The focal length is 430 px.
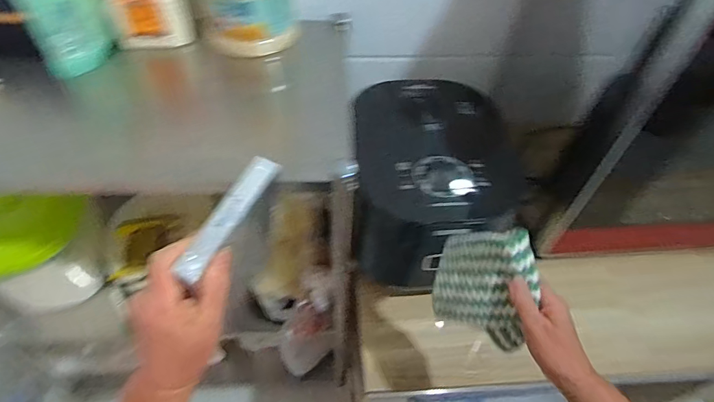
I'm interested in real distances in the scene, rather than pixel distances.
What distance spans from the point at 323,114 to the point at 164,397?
59.2cm

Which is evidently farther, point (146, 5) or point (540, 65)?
point (540, 65)

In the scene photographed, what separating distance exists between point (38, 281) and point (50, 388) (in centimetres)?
42.3

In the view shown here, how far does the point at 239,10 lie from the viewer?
643 millimetres

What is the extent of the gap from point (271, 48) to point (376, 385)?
57.6cm

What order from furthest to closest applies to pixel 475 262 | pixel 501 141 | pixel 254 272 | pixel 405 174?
1. pixel 254 272
2. pixel 501 141
3. pixel 405 174
4. pixel 475 262

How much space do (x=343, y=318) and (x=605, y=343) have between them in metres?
0.59

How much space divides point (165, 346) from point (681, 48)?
606mm

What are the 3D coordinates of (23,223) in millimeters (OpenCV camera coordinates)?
(-625, 42, 810)

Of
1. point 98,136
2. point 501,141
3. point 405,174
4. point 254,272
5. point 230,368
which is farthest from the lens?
point 230,368

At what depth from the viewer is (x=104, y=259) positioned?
3.131 ft

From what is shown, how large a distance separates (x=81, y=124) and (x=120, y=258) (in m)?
0.37

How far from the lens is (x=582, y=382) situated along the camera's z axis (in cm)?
39.6

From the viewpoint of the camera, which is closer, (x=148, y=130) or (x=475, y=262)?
(x=475, y=262)

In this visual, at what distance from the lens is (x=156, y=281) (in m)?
0.30

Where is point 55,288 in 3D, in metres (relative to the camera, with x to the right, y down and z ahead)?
(-0.622, 0.181, 0.892)

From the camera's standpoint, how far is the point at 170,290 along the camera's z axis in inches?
11.98

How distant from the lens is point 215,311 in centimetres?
32.3

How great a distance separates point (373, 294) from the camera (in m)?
0.77

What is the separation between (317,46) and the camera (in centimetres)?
76.3

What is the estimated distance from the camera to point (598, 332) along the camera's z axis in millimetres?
956

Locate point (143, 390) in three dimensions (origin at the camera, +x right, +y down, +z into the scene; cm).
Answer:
(-15.2, 13.5, 30.8)

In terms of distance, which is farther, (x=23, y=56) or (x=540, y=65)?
(x=540, y=65)
